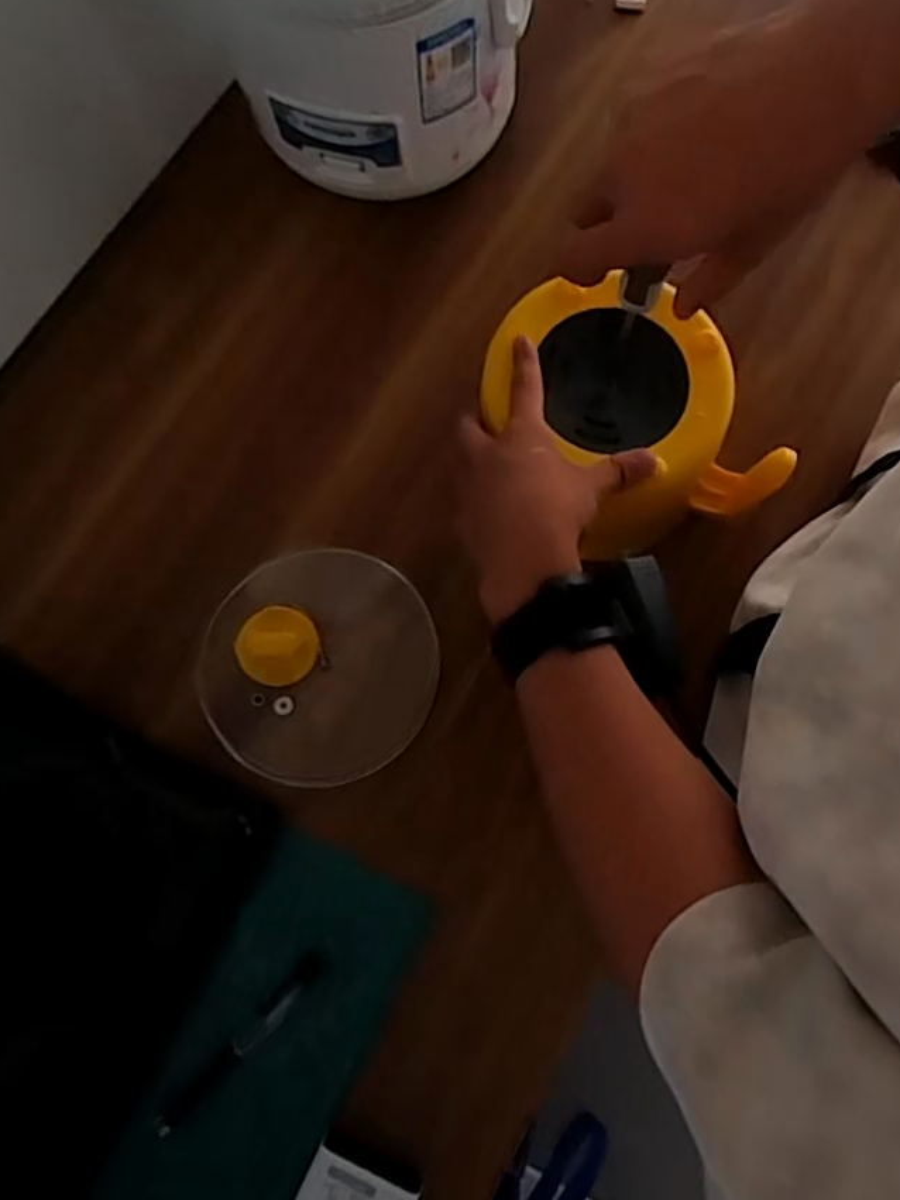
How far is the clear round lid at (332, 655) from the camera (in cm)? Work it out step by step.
Opposite edges: (195, 669), (441, 669)
Physical size ~ 16.8 cm
Size in pixels = 441 - 195 = 246 px
Focal length ~ 820 px
Distance from the camera = focal length * physical size / size in pixels = 820 * 16.8 / 246 = 56.0 cm
